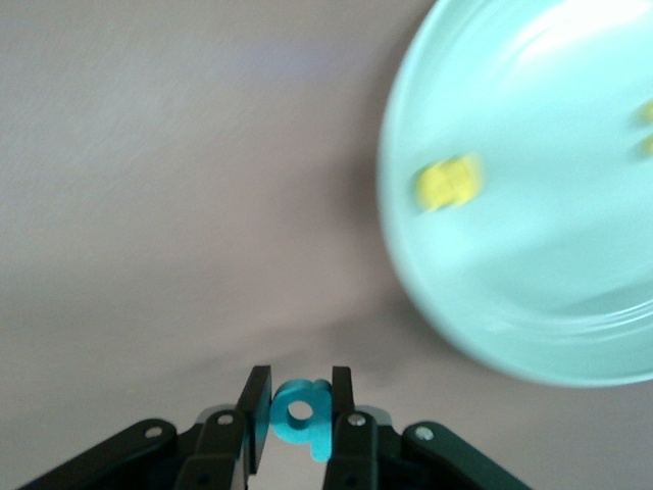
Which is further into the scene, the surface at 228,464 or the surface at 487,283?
The surface at 487,283 is further away.
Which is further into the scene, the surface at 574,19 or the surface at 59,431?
The surface at 59,431 is further away.
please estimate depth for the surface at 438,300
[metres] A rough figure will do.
About 0.18 m.
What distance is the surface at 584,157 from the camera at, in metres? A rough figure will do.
0.17 m, roughly.
